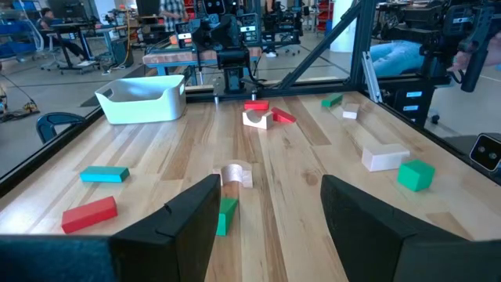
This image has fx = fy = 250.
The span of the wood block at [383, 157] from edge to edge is 3.8 cm.
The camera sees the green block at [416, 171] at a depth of 34.3 cm.
